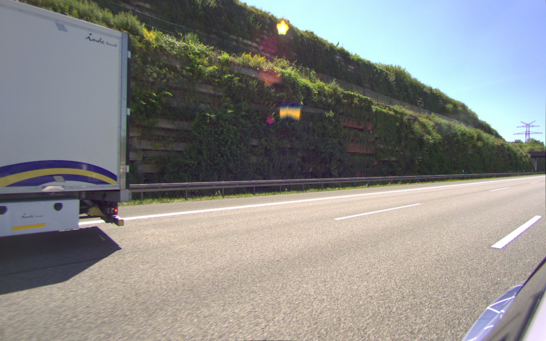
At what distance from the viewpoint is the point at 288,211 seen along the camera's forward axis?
9.34m

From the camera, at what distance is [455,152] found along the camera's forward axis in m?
45.1

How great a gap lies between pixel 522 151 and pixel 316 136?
8747 cm

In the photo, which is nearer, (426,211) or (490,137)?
(426,211)

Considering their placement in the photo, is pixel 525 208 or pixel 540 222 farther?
pixel 525 208

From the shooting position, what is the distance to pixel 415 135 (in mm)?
37454

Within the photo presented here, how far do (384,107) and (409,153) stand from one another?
6.69 m

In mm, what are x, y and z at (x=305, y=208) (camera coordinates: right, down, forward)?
(1300, 1412, 10056)

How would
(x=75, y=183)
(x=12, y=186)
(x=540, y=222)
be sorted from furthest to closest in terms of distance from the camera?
(x=540, y=222), (x=75, y=183), (x=12, y=186)

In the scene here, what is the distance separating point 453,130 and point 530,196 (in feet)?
115

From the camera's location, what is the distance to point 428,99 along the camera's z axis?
180 ft

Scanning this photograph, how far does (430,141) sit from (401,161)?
7.68 metres

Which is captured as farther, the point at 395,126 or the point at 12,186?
the point at 395,126

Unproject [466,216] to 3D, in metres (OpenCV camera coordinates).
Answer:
(6.04, 1.44, 8.63)

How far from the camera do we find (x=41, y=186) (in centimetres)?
462

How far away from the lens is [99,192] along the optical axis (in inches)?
220

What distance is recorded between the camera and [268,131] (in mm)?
20112

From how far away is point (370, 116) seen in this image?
100ft

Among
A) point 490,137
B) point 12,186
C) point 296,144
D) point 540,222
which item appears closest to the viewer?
point 12,186

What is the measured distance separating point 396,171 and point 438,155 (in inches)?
498

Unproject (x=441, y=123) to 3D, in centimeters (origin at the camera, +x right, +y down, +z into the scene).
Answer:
(2627, -643, 4308)

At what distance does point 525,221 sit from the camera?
775 centimetres

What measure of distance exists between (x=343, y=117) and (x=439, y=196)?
536 inches
